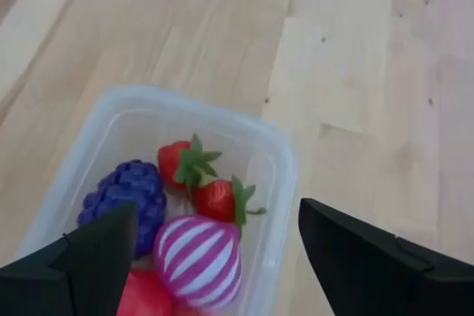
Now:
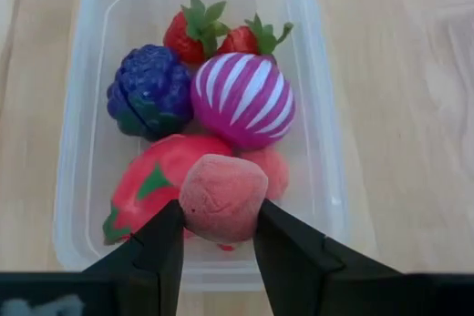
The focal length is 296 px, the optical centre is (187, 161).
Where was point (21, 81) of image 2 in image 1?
[15, 128]
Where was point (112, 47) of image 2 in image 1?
[109, 145]
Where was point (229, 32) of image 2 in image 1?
[214, 180]
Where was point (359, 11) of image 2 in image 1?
[339, 190]
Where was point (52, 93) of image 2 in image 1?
[40, 153]
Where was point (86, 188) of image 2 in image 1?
hidden
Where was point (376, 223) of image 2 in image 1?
out of view
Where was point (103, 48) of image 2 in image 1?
[97, 153]
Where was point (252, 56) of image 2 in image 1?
[219, 234]
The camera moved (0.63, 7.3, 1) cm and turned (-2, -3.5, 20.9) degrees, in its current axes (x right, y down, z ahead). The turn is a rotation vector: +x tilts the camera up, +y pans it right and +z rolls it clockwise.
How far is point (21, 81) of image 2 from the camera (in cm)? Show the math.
In image 1: (15, 128)
Lens distortion: small
With the camera's turn undone = (15, 128) rotated by (2, 3.5, -20.9) degrees = (36, 177)
Parallax in y = 177 - 81 = 96 px
Pixels from centre = 177 - 161 = 16 px
Depth = (focal length · move down - pixels from centre · move ahead) / parallax = (296 · 7.3 - 16 · 1) / 96 = (2160.8 - 16) / 96 = 2144.8 / 96 = 22.3 cm
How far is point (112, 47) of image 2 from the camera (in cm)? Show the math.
In image 1: (109, 145)
Lens distortion: small
With the camera's turn undone = (109, 145) rotated by (2, 3.5, -20.9) degrees = (125, 160)
Parallax in y = 160 - 47 = 113 px
Pixels from centre = 160 - 161 = -1 px
Depth = (focal length · move down - pixels from centre · move ahead) / parallax = (296 · 7.3 - (-1) · 1) / 113 = (2160.8 - (-1)) / 113 = 2161.8 / 113 = 19.1 cm
